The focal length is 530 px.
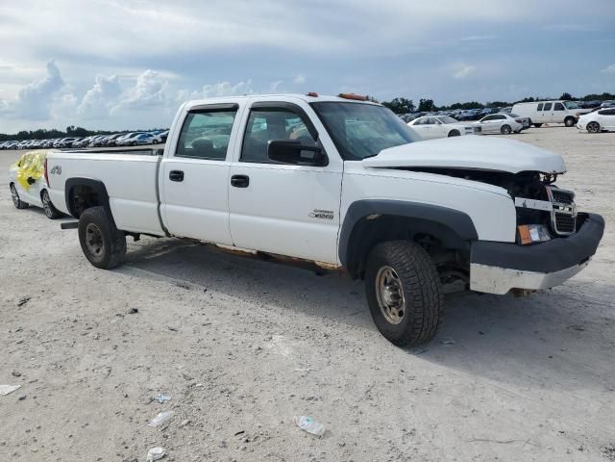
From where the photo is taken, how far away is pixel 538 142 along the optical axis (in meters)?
23.2

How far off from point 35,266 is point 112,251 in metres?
1.38

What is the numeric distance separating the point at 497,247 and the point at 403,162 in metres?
0.92

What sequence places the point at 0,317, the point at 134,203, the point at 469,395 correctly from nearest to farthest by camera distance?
the point at 469,395, the point at 0,317, the point at 134,203

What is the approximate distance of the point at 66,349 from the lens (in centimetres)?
424

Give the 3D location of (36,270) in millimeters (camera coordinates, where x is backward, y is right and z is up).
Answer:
(-6715, -3470, -510)

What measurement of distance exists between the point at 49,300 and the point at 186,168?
201 cm

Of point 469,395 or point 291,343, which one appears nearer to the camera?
point 469,395

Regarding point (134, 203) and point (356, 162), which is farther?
point (134, 203)

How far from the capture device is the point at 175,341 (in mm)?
4340

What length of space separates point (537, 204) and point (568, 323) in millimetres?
1433

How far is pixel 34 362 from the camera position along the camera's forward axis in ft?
13.3

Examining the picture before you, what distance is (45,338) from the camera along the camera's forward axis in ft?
14.8

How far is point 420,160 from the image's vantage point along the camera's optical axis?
12.4ft

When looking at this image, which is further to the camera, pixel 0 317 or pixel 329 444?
pixel 0 317

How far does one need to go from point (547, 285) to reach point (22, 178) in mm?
11621

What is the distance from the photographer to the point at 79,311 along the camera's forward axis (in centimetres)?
512

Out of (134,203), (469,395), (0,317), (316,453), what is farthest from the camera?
(134,203)

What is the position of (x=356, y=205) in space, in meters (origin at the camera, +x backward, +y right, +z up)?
(-4.04, 0.38, 0.20)

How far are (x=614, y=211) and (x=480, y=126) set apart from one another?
24.9 metres

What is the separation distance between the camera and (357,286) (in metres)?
5.59

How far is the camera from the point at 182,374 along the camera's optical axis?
12.3 feet

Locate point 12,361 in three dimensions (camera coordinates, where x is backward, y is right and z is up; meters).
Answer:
(-4.07, -2.28, -1.01)
